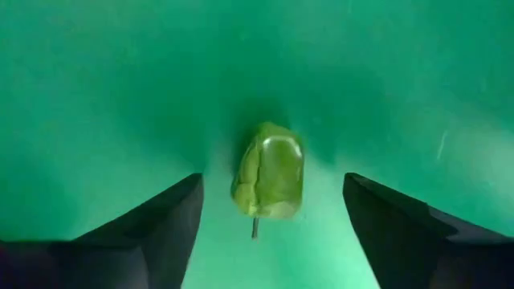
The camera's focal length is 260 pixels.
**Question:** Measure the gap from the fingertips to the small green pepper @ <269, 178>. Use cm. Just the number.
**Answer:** 1.4

